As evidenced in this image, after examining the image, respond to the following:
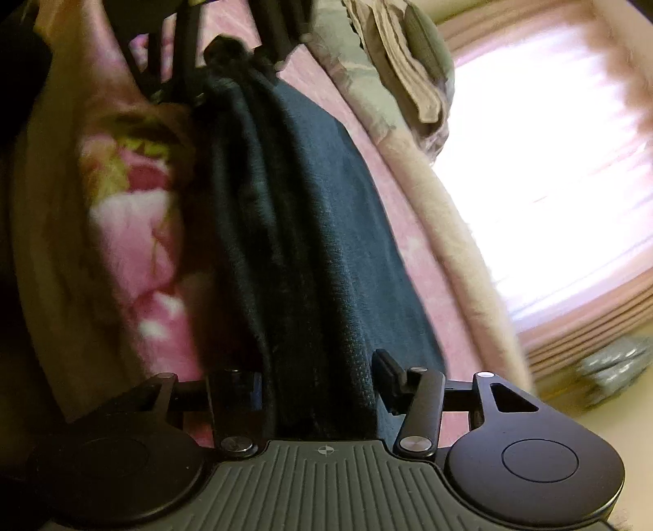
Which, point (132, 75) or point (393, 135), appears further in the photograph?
point (393, 135)

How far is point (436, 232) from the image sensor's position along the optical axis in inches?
29.18

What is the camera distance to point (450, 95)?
0.909 meters

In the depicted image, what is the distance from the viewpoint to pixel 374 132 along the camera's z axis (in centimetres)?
74.8

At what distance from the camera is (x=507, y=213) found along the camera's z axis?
4.900 ft

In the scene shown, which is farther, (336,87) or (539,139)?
(539,139)

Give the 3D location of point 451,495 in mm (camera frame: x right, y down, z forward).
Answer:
(23, 39, 41)

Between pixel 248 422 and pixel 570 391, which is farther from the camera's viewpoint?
pixel 570 391

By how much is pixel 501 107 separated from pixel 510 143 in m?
0.225

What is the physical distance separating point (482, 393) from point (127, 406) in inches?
3.77

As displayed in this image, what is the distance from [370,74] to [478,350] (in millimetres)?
863

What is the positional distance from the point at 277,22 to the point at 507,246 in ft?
5.683

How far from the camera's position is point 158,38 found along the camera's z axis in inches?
5.60

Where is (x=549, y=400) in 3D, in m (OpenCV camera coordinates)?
(1.390, 0.752, 1.372)

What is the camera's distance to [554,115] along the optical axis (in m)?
1.202

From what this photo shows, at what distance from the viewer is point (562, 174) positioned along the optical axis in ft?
4.173

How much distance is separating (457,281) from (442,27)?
5.707 feet

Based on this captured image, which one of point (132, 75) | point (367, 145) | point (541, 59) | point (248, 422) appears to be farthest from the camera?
point (541, 59)

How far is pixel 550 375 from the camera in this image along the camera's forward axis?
4.417 ft

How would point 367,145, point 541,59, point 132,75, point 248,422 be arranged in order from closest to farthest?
point 248,422 → point 132,75 → point 367,145 → point 541,59

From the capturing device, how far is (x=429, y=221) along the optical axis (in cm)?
74.5

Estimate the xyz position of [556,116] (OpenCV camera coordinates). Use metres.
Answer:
(1.359, -0.931, 1.196)

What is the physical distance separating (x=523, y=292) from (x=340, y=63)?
4.979ft
